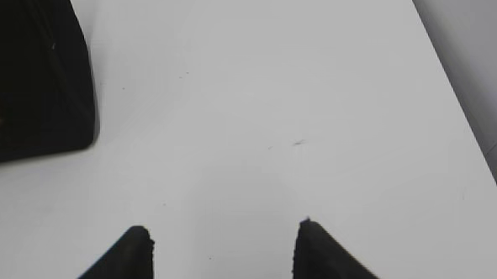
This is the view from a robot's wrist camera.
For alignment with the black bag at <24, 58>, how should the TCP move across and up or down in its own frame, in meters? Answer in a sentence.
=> Move 0.149 m left and 0.020 m up to align with the black bag at <24, 58>.
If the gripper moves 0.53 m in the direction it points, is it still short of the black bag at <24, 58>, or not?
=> Nope.
